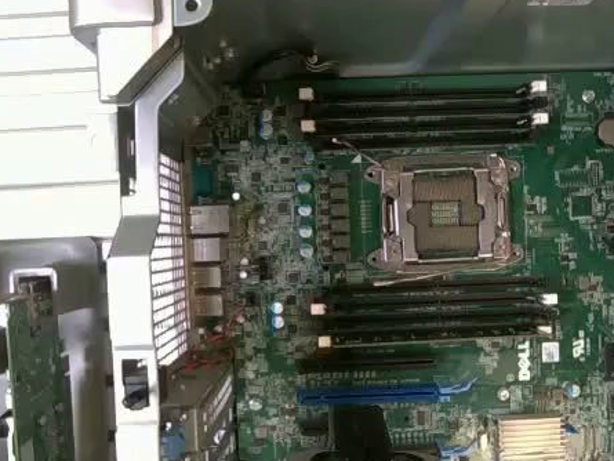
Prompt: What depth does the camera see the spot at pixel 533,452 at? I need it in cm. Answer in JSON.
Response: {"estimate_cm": 34.7}

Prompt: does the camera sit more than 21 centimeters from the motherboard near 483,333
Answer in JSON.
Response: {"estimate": true}

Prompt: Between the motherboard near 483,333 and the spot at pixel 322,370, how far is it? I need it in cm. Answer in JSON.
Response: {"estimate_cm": 10.8}

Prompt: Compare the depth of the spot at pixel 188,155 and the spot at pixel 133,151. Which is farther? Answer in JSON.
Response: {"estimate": "spot at pixel 188,155"}

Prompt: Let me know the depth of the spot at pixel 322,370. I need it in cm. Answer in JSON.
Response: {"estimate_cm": 34.8}

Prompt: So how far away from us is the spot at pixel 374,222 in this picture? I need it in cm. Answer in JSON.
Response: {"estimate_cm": 35.5}

